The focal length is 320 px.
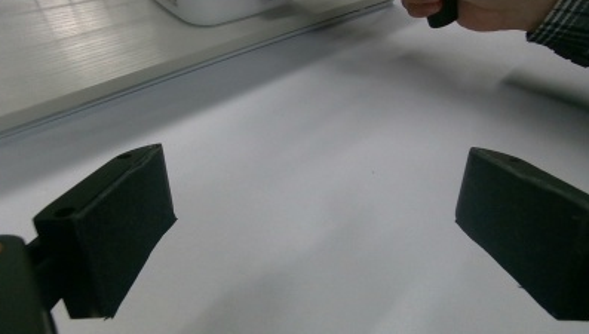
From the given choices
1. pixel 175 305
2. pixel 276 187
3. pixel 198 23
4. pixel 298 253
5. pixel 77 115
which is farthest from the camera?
pixel 198 23

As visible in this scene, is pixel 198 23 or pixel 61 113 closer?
pixel 61 113

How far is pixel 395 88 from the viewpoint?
0.257m

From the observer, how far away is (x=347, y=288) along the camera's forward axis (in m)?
0.146

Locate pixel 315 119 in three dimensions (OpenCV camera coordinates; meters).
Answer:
(0.014, -0.033, 0.222)

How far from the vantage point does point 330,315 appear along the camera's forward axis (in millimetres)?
138

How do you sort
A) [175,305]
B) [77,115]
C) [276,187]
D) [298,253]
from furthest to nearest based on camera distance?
[77,115], [276,187], [298,253], [175,305]

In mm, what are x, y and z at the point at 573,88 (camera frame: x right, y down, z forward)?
(249, -70, 287)

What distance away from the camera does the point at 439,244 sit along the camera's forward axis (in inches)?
6.57

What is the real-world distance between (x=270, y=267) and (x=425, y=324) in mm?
72

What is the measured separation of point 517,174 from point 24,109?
0.761 feet

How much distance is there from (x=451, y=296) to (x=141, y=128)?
195mm

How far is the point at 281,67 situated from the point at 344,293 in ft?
0.599

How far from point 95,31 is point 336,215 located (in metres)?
0.223

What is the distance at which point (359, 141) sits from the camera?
0.212m

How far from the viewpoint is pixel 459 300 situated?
0.148 metres

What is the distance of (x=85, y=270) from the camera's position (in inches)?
2.48

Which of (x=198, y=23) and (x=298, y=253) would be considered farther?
(x=198, y=23)

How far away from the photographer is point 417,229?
17.1 centimetres

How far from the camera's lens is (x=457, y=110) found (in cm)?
24.7

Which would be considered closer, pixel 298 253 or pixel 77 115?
pixel 298 253

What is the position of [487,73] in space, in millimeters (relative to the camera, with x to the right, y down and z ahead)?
(173, -84, 288)

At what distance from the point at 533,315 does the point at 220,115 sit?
0.201 m
